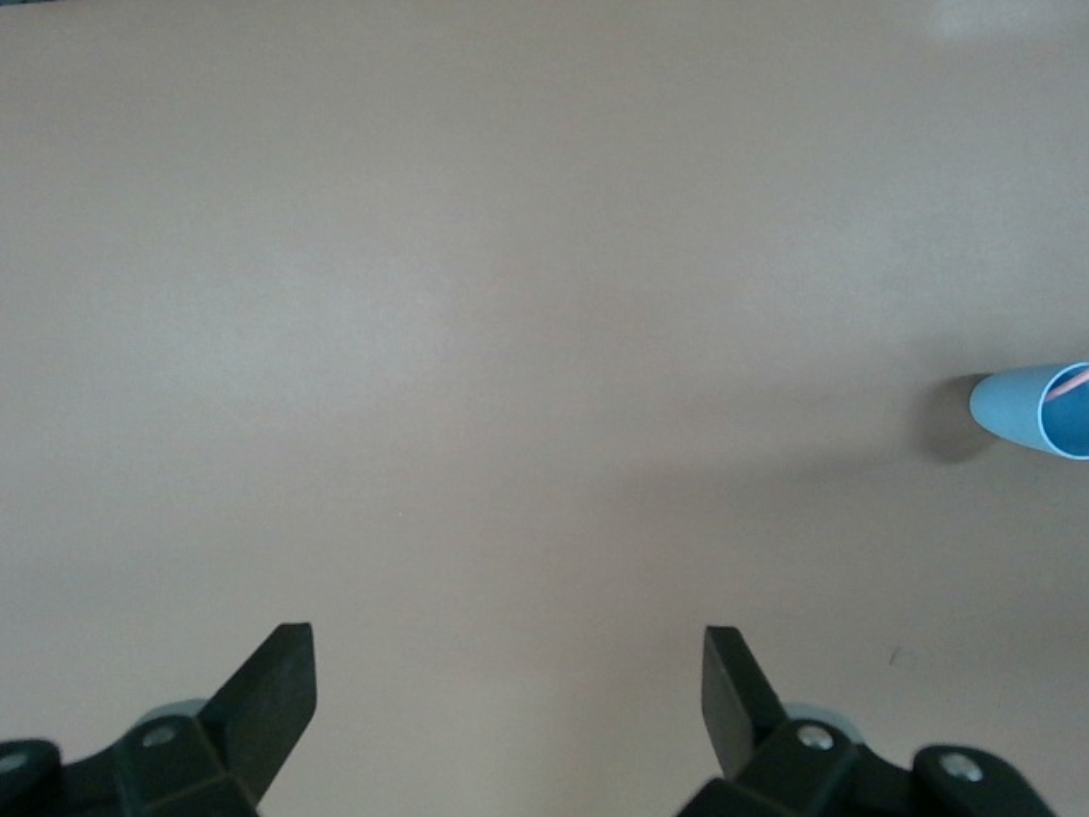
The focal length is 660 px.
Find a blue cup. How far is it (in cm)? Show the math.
Location: (1037, 412)
Endpoints: (1028, 368), (1028, 446)
Apparent size = 446 − 368 = 78 px
Physical size ≈ 6.6 cm
Distance = focal length × physical size ÷ apparent size = 660 × 6.6 ÷ 78 = 55.8 cm
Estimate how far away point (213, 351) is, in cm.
60.4
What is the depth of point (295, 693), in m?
0.14
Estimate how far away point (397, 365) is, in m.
0.61
